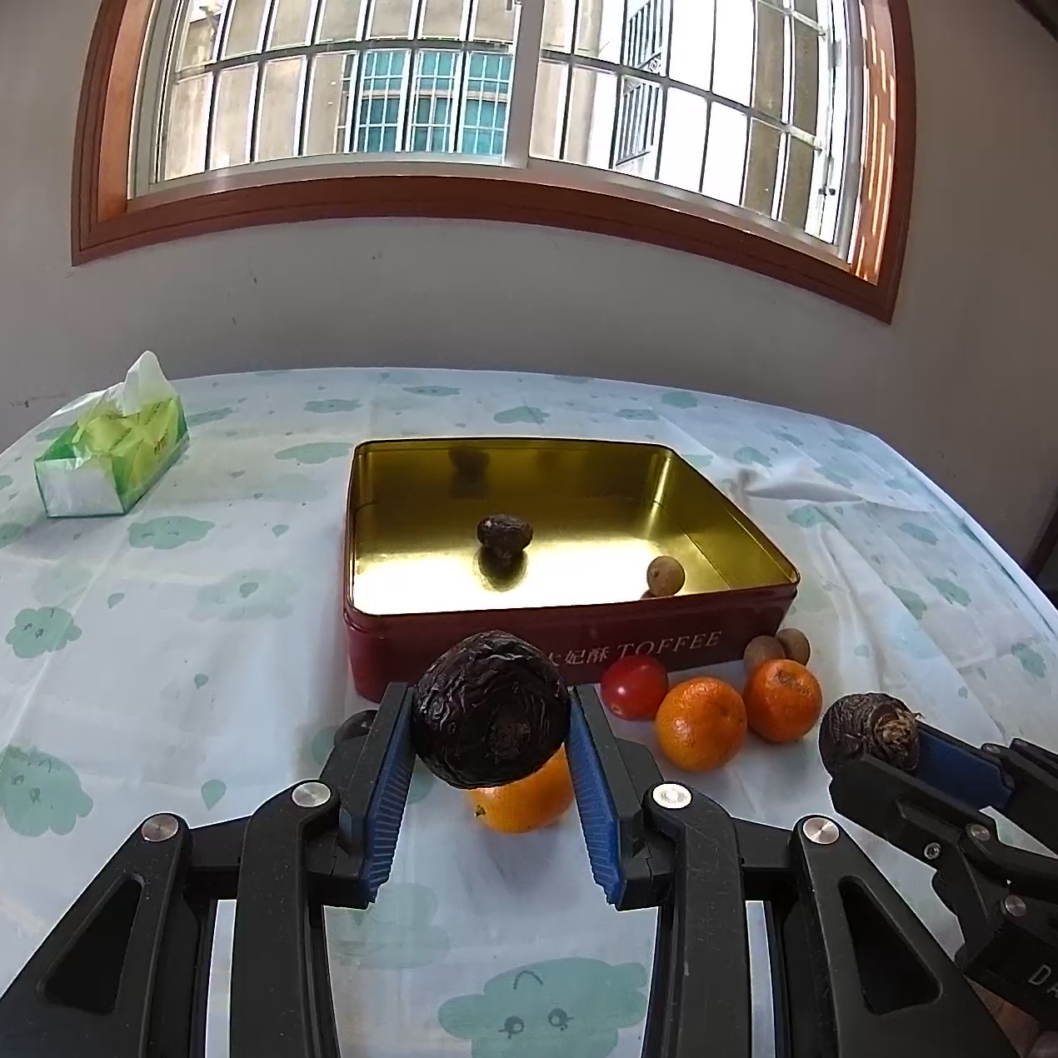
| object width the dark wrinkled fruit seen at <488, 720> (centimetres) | 3.6 |
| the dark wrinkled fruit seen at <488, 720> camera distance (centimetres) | 10.6 |
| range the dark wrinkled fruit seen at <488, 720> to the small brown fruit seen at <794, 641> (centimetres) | 22.0 |
